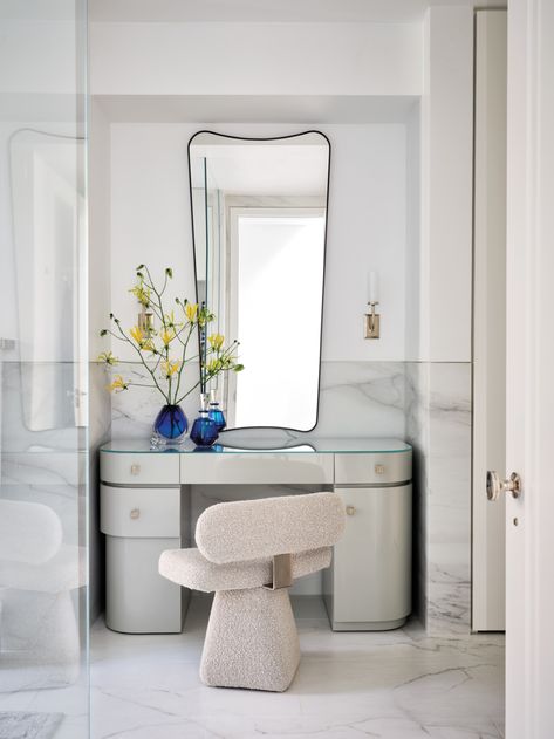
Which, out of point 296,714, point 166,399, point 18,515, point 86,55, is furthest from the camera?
point 166,399

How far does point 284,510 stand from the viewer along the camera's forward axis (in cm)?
250

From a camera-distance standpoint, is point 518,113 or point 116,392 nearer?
point 518,113

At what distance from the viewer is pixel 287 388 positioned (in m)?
3.49

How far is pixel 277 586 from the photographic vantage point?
2535 mm

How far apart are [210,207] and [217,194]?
0.22 ft

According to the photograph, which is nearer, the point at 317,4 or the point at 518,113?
the point at 518,113

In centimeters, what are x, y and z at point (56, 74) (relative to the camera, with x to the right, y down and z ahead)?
(-40, -53, 135)

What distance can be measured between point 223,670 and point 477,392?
1.47m

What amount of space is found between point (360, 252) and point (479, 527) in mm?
1356

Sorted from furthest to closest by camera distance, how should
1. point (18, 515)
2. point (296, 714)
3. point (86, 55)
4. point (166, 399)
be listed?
point (166, 399) > point (296, 714) > point (86, 55) > point (18, 515)

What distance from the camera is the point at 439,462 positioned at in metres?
3.08

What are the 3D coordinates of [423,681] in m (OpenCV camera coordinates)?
(0.52, 1.11, 2.67)

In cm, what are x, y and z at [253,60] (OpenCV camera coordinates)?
(-10, -130, 314)

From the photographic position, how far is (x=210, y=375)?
342 cm

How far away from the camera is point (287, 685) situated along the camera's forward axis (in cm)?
259

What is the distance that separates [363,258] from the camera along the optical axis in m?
3.52

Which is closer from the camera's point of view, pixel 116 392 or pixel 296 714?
pixel 296 714

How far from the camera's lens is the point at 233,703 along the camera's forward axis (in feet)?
8.19

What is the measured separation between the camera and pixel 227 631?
8.53 feet

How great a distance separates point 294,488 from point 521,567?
2.10m

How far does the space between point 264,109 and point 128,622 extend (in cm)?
228

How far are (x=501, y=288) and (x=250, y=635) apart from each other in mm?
1686
